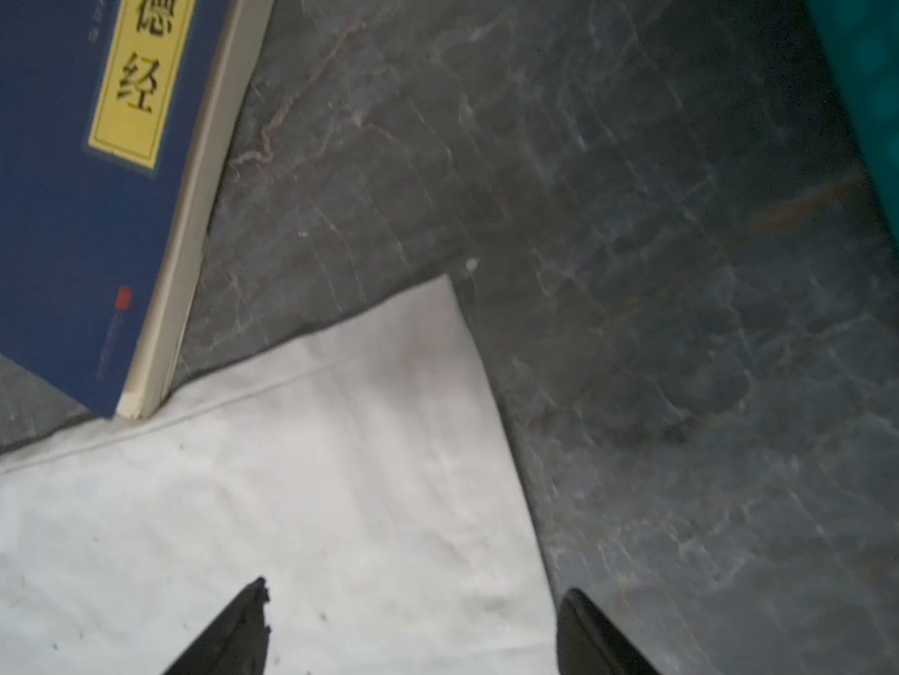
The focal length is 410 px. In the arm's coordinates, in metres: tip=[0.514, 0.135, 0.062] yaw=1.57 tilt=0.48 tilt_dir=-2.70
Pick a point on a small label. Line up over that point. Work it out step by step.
Small label: at (149, 37)
Spot straight below the gripper: (439, 524)
Gap right in the image: about -0.090 m
Gap up in the image: about 0.148 m
Image right, in the arm's axes = (cos(yaw), sin(yaw)) = (cos(1.57), sin(1.57)) = (0.001, 1.000)
Image up, in the arm's axes = (-sin(yaw), cos(yaw)) = (-1.000, 0.001)
Move = gap right * image right + gap up * image up = -0.090 * (0.001, 1.000) + 0.148 * (-1.000, 0.001) = (-0.148, -0.090) m
Goal = tip + move = (0.514, 0.135) + (-0.148, -0.090) = (0.366, 0.045) m
Length of the move = sqrt((-0.148)^2 + (-0.090)^2) = 0.173 m
Lined up to begin with (within 0.02 m)? 0.173 >= 0.02, so no
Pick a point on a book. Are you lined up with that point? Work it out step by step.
Book: at (83, 101)
Spot straight below the gripper: (439, 524)
Gap right in the image: about -0.118 m
Gap up in the image: about 0.134 m
Image right, in the arm's axes = (cos(yaw), sin(yaw)) = (cos(1.57), sin(1.57)) = (0.001, 1.000)
Image up, in the arm's axes = (-sin(yaw), cos(yaw)) = (-1.000, 0.001)
Move = gap right * image right + gap up * image up = -0.118 * (0.001, 1.000) + 0.134 * (-1.000, 0.001) = (-0.134, -0.118) m
Goal = tip + move = (0.514, 0.135) + (-0.134, -0.118) = (0.380, 0.017) m
Length of the move = sqrt((-0.134)^2 + (-0.118)^2) = 0.179 m
Lined up (within 0.02 m)? 0.179 >= 0.02, so no
